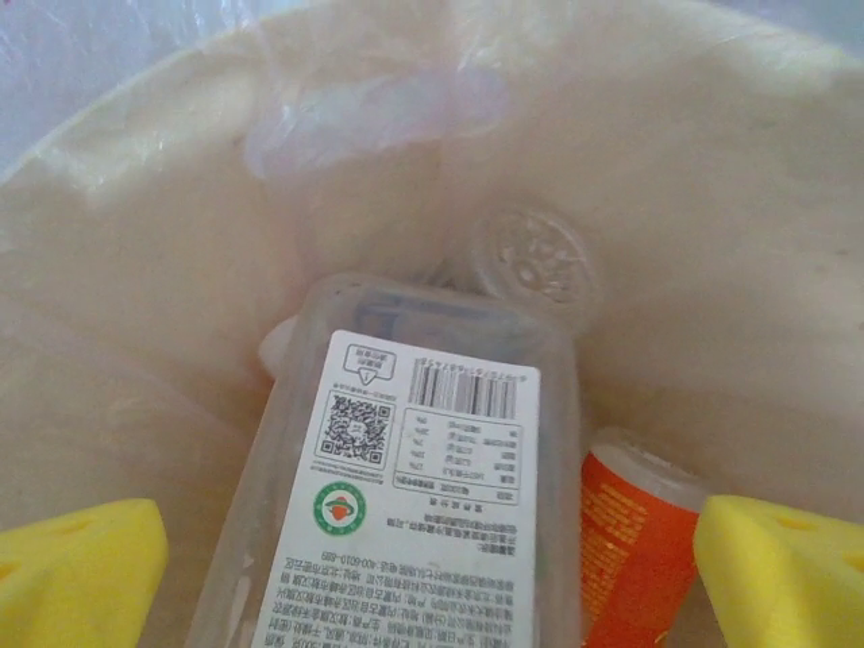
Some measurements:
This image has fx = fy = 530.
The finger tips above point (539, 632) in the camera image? Yes
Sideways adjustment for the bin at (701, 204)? 9.5cm right
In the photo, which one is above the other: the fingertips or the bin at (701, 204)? The bin at (701, 204)
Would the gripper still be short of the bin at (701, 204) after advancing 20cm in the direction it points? No
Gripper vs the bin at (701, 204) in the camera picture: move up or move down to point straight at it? Up
